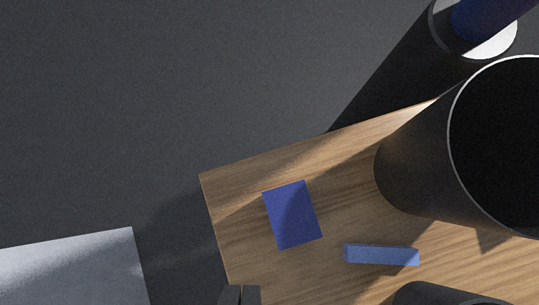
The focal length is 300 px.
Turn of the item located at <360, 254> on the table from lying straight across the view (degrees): 3
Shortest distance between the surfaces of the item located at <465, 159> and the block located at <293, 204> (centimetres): 7.0
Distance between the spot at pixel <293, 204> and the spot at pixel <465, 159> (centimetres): 18.0
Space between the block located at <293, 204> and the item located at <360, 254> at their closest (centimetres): 3.0
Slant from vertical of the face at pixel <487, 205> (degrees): 3
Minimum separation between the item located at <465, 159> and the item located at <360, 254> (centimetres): 2.8
